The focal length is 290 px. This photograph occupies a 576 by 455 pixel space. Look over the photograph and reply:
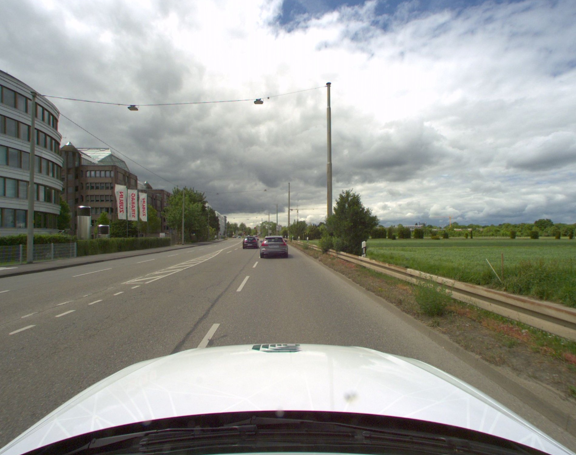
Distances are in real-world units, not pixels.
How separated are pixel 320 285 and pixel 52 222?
4628 cm

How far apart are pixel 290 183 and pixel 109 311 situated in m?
47.7

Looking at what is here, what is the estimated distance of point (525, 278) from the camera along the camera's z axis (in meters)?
12.1

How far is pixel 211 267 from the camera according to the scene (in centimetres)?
1412

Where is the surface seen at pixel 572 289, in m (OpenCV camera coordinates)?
(9.34, 2.02, 10.18)

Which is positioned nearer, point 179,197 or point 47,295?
point 47,295

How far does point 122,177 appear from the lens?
243ft

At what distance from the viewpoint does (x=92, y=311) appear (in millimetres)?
5832

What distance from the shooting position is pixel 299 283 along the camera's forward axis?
8.99m

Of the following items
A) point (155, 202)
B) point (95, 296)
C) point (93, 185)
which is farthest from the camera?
point (155, 202)

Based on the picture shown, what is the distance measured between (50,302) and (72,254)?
1746 cm

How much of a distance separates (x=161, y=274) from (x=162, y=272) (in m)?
0.62

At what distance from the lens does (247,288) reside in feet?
27.2

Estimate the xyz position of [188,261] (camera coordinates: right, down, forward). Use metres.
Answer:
(-6.04, 2.03, 17.31)

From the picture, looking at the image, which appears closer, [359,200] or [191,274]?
[191,274]

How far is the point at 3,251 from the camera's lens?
814 inches

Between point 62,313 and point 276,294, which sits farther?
point 276,294

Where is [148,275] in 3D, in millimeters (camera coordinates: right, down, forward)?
(-5553, 1882, 11313)

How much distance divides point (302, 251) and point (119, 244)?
1941 centimetres

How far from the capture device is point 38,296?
7666mm

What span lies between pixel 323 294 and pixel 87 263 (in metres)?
17.1

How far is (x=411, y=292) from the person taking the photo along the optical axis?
487cm

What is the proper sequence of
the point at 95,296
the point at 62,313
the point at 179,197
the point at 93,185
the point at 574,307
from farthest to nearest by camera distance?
1. the point at 93,185
2. the point at 179,197
3. the point at 574,307
4. the point at 95,296
5. the point at 62,313
